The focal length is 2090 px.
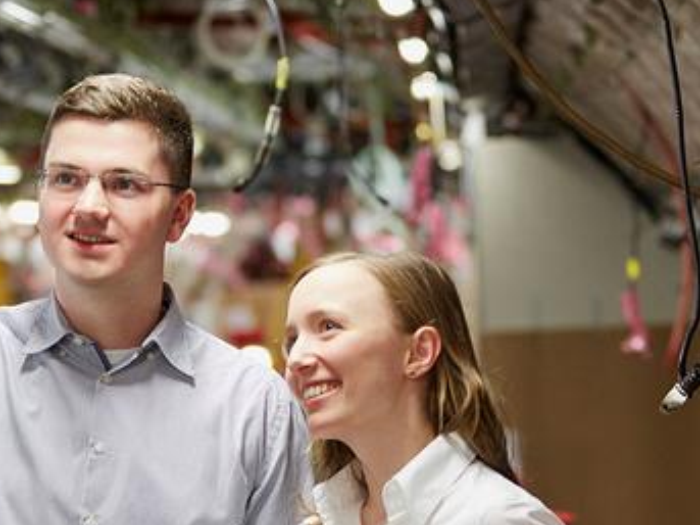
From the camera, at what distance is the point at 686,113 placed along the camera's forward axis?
6079mm

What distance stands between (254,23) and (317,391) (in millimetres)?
7949

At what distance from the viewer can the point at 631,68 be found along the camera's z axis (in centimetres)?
612

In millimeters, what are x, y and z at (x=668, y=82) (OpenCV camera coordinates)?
(843, -476, 5653)

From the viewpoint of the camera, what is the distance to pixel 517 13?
6.20 meters

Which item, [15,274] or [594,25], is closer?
[594,25]

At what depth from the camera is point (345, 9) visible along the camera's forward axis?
6.51 m

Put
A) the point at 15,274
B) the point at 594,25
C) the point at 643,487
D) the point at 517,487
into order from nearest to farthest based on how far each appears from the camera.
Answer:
1. the point at 517,487
2. the point at 594,25
3. the point at 643,487
4. the point at 15,274

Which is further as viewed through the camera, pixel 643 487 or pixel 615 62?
pixel 643 487

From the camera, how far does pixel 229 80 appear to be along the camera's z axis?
14776 millimetres

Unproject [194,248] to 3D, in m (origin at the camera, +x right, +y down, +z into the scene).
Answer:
(-1.33, -0.12, 17.84)

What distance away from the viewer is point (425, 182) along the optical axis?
10.6 m

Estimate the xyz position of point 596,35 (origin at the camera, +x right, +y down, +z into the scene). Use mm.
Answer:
(704, -647, 6076)

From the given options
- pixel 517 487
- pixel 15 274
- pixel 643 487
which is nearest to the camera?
pixel 517 487

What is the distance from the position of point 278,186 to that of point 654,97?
33.8 feet

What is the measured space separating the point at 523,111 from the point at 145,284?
23.1 ft

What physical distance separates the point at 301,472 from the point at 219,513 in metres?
0.17

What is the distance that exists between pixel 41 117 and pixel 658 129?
794 centimetres

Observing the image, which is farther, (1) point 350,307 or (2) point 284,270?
(2) point 284,270

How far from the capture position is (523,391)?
10254 mm

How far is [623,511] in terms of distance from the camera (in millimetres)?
10252

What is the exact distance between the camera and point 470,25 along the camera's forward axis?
20.3ft

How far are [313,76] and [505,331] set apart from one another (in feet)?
18.0
